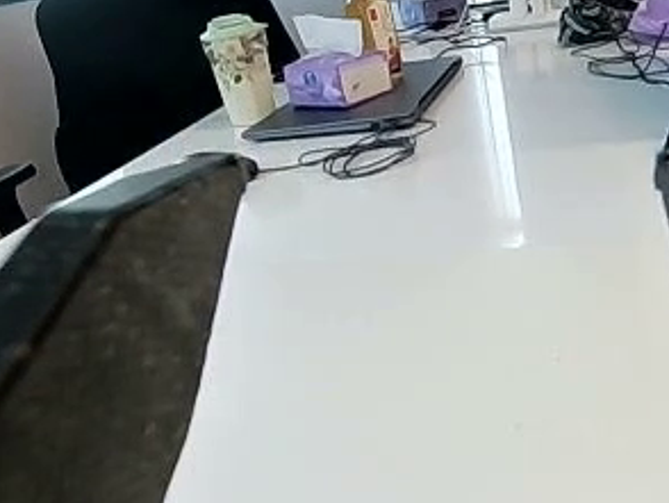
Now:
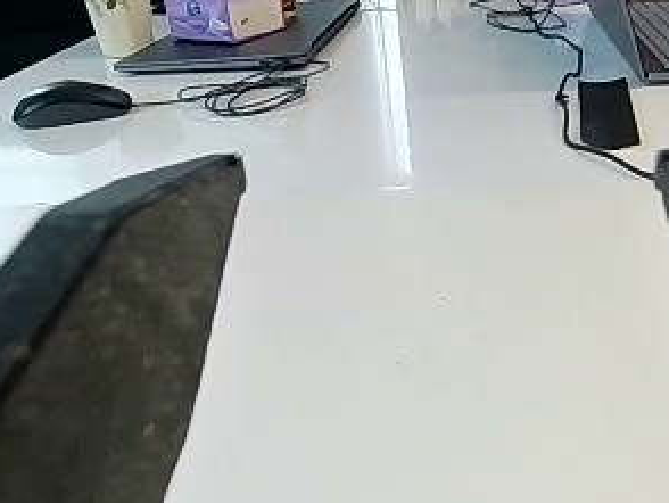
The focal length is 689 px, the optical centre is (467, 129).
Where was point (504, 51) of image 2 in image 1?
[608, 99]
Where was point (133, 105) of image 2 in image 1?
[259, 171]
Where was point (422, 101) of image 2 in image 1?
[527, 156]
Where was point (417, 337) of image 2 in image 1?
[533, 403]
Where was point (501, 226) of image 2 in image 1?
[613, 284]
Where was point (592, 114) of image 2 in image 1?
out of view
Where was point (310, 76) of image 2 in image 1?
[418, 135]
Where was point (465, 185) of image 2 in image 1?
[574, 242]
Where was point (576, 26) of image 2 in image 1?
out of view
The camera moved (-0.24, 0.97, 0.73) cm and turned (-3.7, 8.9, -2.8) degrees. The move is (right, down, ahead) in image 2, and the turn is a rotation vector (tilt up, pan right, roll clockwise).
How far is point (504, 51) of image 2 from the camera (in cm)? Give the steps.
In image 1: (608, 99)
Lens distortion: small
Corrected for the turn = (608, 99) rotated by (3.7, -8.9, 2.8) degrees = (502, 59)
Disparity in y = 59 − 51 = 8 px, too small to triangulate
Estimated depth ≈ 81.7 cm
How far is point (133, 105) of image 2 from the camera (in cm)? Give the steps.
In image 1: (259, 171)
Lens distortion: small
Corrected for the turn = (259, 171) rotated by (3.7, -8.9, 2.8) degrees = (135, 114)
Disparity in y = 114 − 105 = 9 px, too small to triangulate
Estimated depth ≈ 71.6 cm
